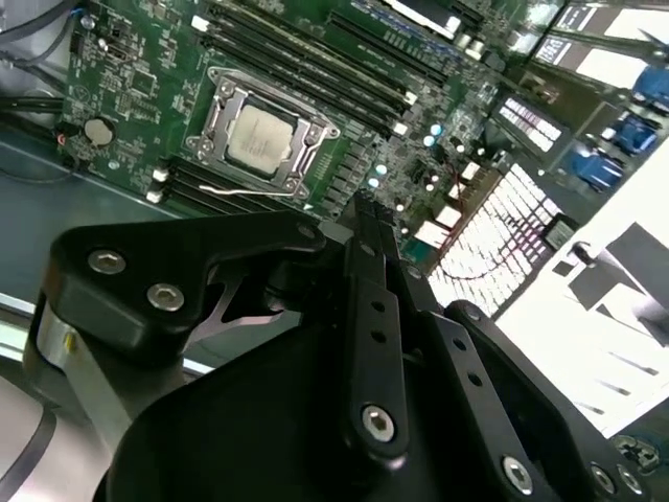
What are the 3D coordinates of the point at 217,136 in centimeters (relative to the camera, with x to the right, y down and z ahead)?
(-8.6, -8.4, 31.0)

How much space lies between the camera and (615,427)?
0.519m

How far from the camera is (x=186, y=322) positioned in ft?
0.230

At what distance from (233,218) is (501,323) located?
16.0 centimetres

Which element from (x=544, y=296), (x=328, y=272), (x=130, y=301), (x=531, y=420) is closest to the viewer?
(x=130, y=301)

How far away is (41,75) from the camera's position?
1.016 ft

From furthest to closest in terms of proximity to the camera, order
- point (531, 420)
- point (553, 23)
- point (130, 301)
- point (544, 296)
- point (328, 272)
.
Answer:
point (553, 23) → point (544, 296) → point (328, 272) → point (531, 420) → point (130, 301)

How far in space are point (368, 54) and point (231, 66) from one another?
0.313 ft

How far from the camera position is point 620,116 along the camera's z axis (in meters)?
0.192

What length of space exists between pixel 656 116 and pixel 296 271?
18.7 centimetres

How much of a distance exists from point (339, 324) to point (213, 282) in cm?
2.9

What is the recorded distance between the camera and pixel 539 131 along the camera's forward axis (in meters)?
0.232

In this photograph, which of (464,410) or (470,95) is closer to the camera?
(464,410)

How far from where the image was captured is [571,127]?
20.5 centimetres

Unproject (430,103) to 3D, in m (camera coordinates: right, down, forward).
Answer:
(0.070, -0.105, 0.298)

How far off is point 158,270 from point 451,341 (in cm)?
6.2

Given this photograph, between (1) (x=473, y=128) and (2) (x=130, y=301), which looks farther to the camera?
(1) (x=473, y=128)

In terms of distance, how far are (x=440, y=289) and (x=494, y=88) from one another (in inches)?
5.84

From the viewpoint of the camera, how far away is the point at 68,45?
0.297 metres

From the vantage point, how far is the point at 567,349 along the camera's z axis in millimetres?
450

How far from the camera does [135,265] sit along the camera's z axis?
75 mm

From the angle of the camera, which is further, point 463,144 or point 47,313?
point 463,144

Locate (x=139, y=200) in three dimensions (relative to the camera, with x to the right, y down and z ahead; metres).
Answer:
(-0.160, -0.040, 0.341)
